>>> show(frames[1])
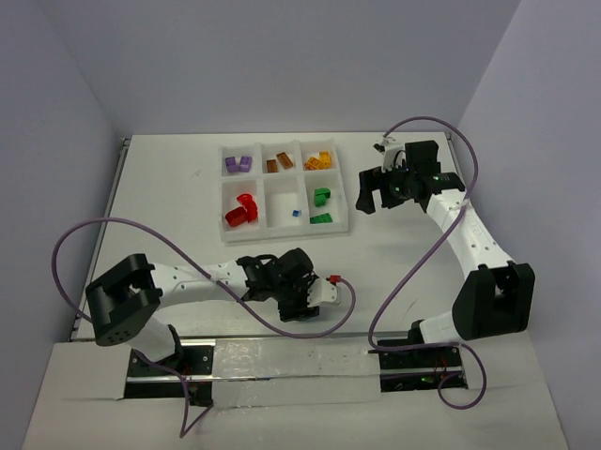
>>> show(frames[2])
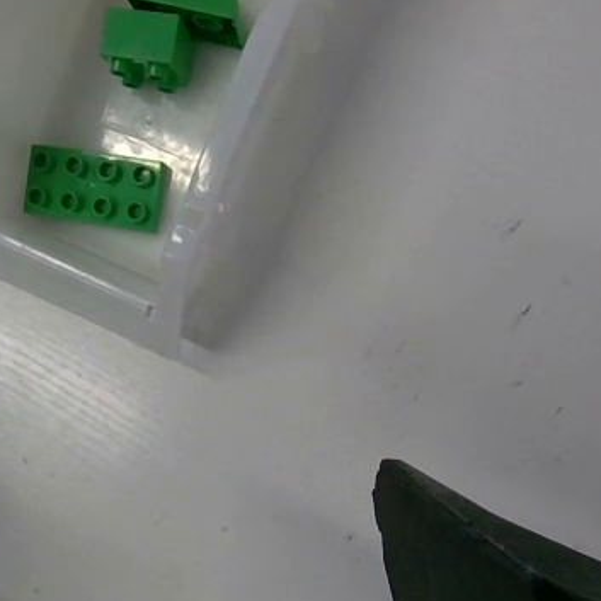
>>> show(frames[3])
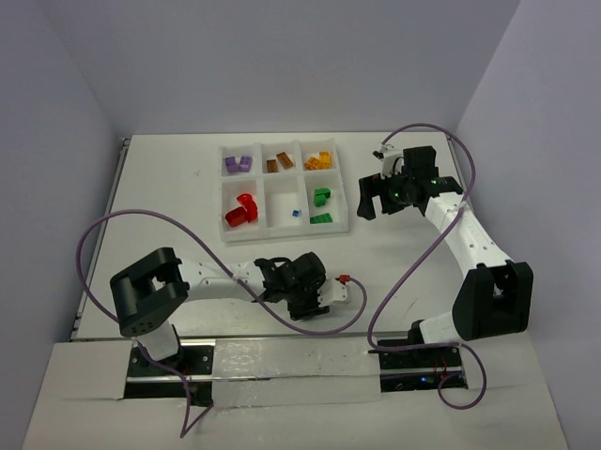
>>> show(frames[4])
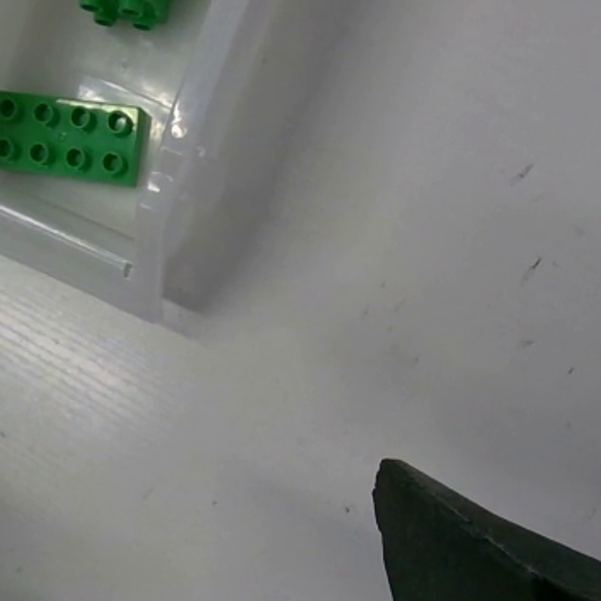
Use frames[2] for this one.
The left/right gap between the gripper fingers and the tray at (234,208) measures 15 mm right.
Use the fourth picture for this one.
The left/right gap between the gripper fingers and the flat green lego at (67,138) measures 53 mm left.
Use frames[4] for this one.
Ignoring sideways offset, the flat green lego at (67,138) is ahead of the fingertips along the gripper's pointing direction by 177 mm.
